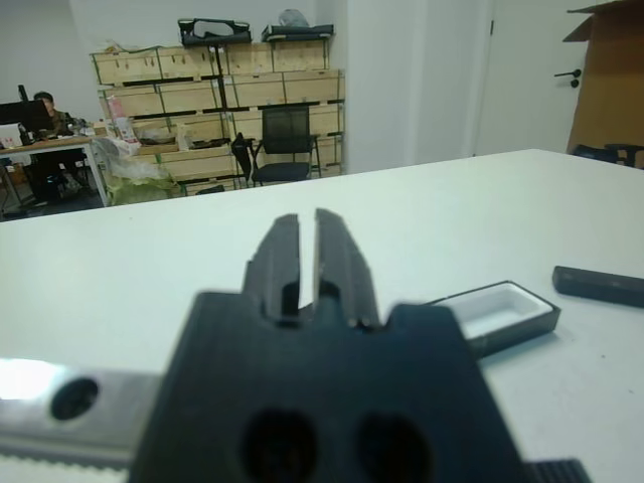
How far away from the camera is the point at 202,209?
2.023 feet

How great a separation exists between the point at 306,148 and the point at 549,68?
181.9cm

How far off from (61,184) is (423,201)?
415.2 cm

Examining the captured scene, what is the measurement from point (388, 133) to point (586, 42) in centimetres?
136.3

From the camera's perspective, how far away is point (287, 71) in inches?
103.25

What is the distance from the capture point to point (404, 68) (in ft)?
8.103

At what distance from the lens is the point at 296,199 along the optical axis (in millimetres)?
619

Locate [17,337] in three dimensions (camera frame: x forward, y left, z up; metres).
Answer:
(0.289, 0.286, -0.095)

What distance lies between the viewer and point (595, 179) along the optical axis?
568 mm

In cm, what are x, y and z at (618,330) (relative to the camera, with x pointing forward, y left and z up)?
(22.9, -25.1, -7.0)

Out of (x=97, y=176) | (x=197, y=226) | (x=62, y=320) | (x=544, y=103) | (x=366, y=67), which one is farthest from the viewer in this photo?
(x=97, y=176)

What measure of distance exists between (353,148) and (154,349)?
8.747ft

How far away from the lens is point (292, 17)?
2.722 m

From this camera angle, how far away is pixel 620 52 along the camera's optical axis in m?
1.318

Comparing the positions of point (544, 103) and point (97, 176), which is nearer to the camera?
point (544, 103)

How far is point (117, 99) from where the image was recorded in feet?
8.736

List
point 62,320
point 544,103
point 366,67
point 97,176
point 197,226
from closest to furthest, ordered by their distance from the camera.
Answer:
point 62,320 → point 197,226 → point 544,103 → point 366,67 → point 97,176

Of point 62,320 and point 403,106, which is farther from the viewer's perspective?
point 403,106

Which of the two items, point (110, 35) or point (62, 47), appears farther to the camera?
point (62, 47)

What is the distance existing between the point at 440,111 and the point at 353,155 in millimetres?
835

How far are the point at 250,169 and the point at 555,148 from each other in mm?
2308

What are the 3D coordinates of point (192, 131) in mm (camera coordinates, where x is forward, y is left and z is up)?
(2807, 1055, 1054)

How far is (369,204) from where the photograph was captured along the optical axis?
1.806ft
